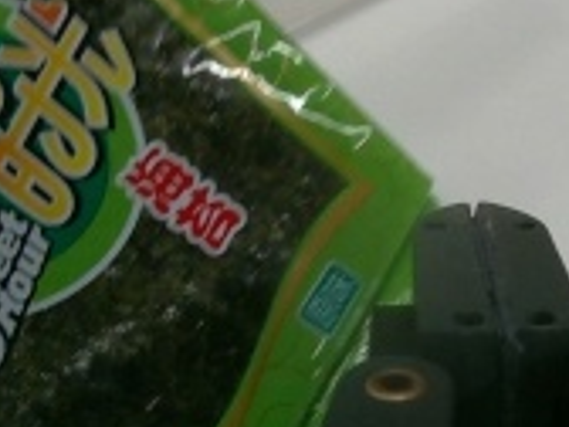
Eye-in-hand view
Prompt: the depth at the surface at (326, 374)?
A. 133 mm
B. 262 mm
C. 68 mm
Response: A

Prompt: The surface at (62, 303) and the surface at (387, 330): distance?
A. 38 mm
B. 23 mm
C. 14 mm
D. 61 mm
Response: D

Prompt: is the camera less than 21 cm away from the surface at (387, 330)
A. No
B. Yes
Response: B

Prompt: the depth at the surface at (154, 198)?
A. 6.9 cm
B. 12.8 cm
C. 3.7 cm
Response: B

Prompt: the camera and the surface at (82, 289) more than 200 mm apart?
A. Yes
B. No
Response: B

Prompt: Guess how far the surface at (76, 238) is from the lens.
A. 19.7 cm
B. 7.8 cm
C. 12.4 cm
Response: C

